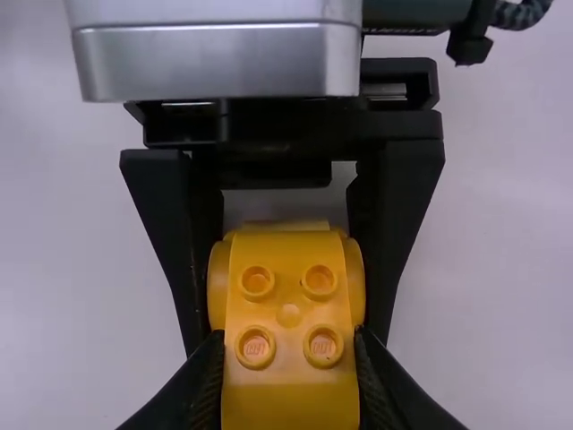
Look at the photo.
Can you tell how far the surface at <439, 186> is from the camera?
A. 18.1 cm
B. 48.1 cm
C. 29.5 cm
Answer:
A
For this image, determine the depth of the surface at <509, 270>.
A. 8.9 cm
B. 27.2 cm
C. 47.5 cm
D. 15.6 cm
Answer:
D
distance from camera to the surface at <291, 390>?
A. 17.1 cm
B. 11.7 cm
C. 24.9 cm
D. 8.1 cm
Answer:
D
